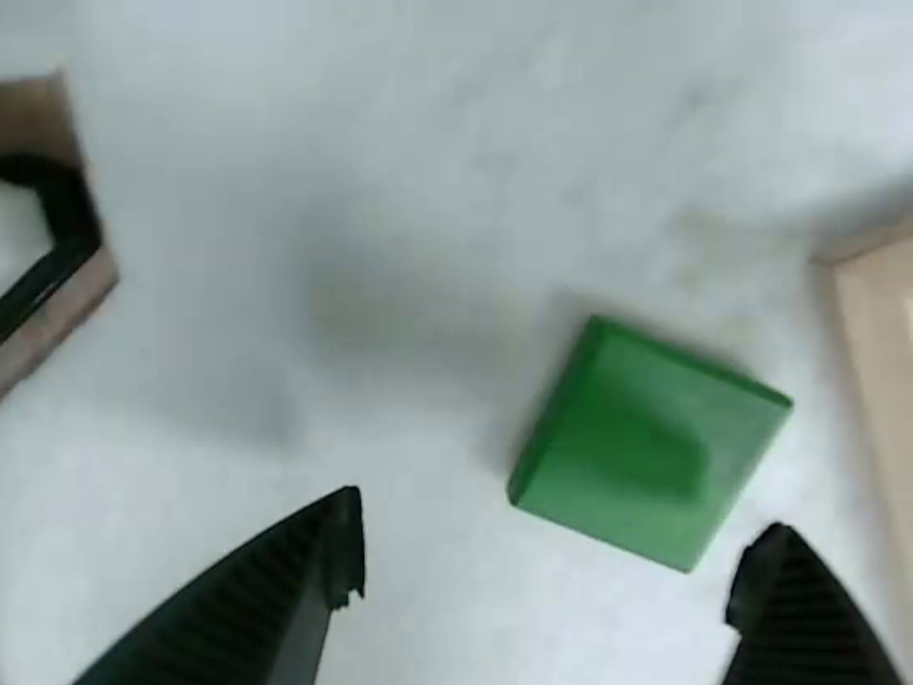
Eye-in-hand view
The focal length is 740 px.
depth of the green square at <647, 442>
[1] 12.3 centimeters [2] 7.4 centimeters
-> 1
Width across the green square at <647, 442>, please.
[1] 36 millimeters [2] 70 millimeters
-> 1
